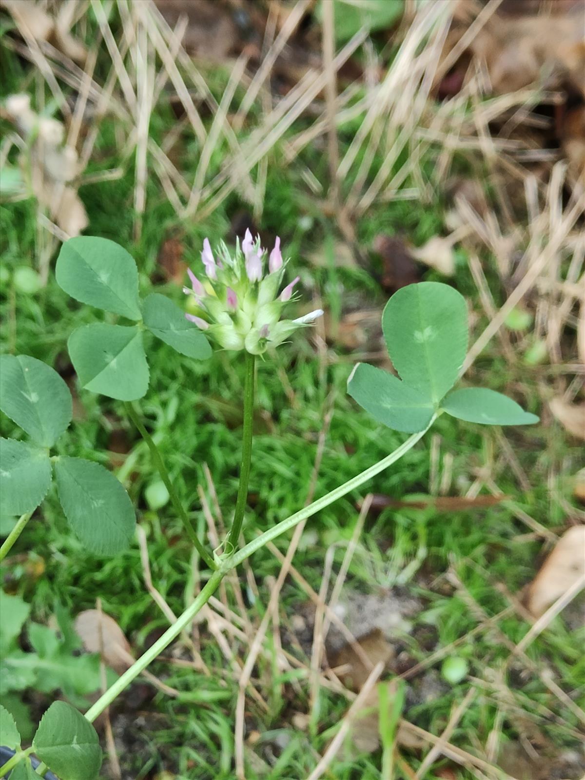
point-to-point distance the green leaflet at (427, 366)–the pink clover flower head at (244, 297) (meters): 0.034
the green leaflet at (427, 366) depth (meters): 0.139
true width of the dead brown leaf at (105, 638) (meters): 0.007
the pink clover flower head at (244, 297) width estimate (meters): 0.017
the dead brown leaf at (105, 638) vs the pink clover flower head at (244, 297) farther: dead brown leaf
